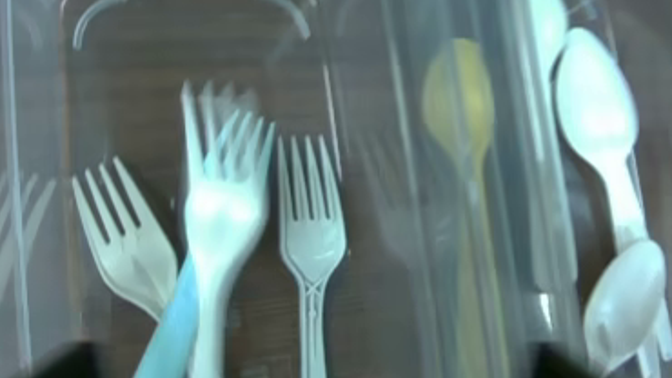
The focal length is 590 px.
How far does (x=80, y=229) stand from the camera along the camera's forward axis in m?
0.232

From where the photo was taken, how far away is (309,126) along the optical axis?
0.261 meters

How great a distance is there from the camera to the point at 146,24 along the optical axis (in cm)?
24.6

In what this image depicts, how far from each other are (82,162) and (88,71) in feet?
0.124

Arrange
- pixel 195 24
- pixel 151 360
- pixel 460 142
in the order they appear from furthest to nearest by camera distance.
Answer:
pixel 460 142
pixel 195 24
pixel 151 360

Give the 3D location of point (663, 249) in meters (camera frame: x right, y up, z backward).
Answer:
(0.167, -0.031, -0.306)

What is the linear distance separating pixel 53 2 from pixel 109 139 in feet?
0.204

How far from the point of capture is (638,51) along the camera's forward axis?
1.032 ft

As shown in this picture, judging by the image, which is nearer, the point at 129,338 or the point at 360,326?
the point at 129,338

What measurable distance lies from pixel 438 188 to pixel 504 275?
0.168 ft

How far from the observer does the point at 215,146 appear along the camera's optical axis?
247 mm

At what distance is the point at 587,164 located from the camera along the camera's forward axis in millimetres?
294

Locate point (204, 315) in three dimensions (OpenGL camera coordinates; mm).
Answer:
(-52, -49, -232)

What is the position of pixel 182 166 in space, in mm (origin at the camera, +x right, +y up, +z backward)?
(-64, 10, -245)

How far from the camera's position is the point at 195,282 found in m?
0.230

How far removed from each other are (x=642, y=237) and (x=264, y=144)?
0.190 metres

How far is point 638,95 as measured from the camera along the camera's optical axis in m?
0.312

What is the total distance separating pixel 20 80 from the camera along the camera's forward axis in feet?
0.761

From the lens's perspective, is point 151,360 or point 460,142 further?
point 460,142

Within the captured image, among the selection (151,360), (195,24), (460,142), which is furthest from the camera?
(460,142)

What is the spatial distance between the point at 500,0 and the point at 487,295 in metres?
0.141

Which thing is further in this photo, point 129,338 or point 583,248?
point 583,248

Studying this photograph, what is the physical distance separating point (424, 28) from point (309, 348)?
0.154m
